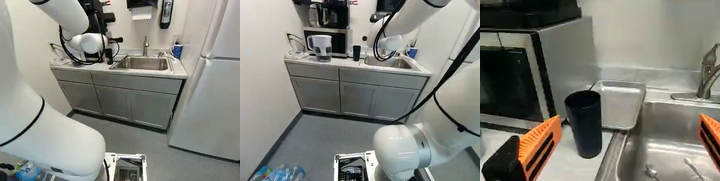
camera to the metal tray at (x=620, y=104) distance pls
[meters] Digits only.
0.690
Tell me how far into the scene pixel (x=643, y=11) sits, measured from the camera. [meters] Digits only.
0.690
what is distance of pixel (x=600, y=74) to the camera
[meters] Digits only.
0.862
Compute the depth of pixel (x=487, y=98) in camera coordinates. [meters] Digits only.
0.582
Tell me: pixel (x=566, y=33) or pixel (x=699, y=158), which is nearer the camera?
pixel (x=566, y=33)
